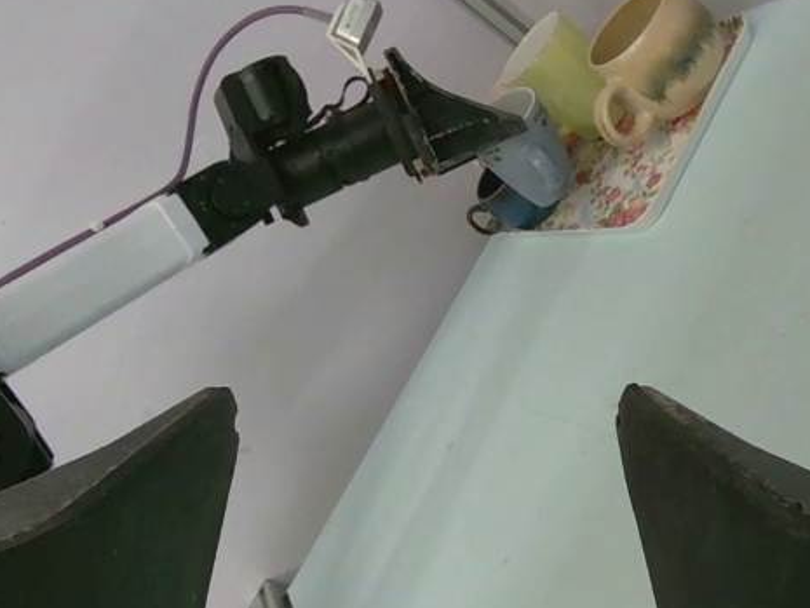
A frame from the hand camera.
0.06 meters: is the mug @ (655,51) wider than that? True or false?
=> True.
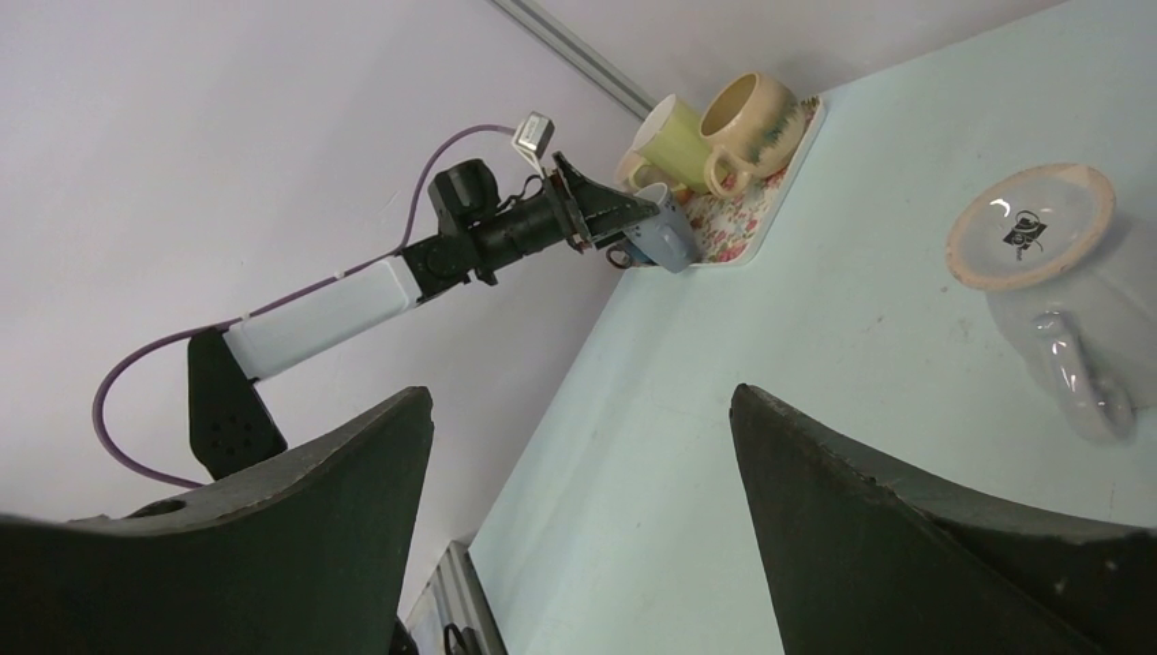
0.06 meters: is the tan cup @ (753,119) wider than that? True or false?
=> True.
